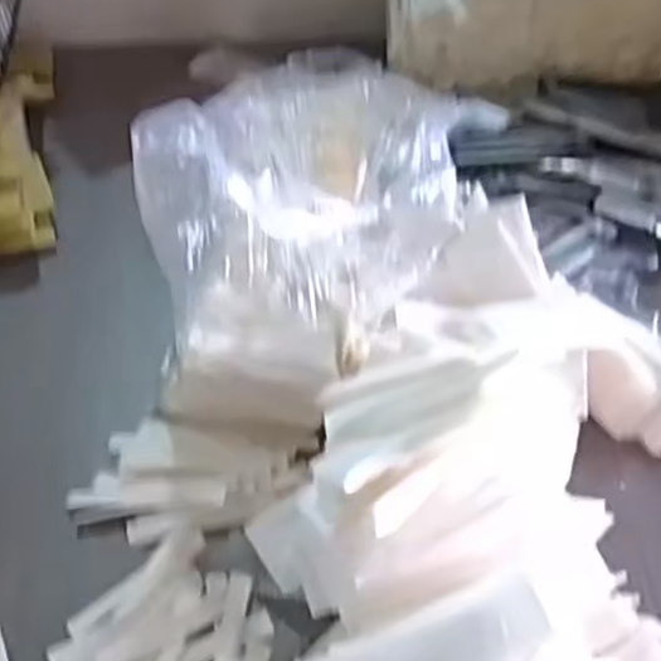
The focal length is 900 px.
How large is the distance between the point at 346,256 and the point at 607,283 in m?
0.247

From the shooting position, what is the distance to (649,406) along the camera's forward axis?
586 millimetres

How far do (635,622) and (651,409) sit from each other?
0.156m

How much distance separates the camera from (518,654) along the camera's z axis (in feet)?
1.311

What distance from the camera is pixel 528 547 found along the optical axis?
49.0cm

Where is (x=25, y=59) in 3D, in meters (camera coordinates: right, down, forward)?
(-0.293, -0.260, 0.879)

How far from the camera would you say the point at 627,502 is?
1.895ft

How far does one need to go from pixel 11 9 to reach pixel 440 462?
60.5 cm

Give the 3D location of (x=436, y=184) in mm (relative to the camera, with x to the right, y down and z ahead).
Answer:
(65, -88, 547)

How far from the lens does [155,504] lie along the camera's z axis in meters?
0.554

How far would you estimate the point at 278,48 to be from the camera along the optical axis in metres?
0.894

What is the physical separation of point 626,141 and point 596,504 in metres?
0.359

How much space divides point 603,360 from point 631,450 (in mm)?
66

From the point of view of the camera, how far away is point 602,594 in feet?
1.599

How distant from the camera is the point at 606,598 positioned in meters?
0.487

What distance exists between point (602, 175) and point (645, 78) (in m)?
0.181

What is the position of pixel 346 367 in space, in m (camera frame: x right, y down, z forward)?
(0.011, 0.024, 0.569)

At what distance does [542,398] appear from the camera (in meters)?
0.530
